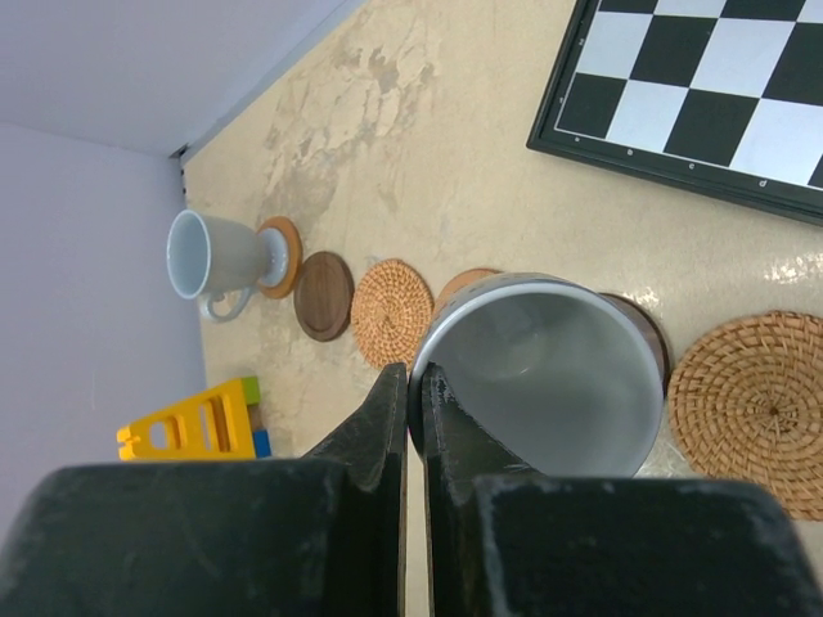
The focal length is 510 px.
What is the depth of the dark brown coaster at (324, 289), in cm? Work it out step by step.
Physical size: about 8.8 cm
Edges: (324, 252), (324, 341)
Apparent size = 341 - 252 = 89 px
Depth = focal length * physical size / apparent size = 510 * 8.8 / 89 = 50.4 cm
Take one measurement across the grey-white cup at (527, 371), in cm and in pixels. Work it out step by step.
Physical size: about 6.7 cm
Edges: (420, 350), (662, 398)
Apparent size = sqrt((662 - 420)^2 + (398 - 350)^2) = 247 px
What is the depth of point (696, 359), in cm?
28.5
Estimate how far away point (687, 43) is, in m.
0.271
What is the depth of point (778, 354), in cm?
26.0
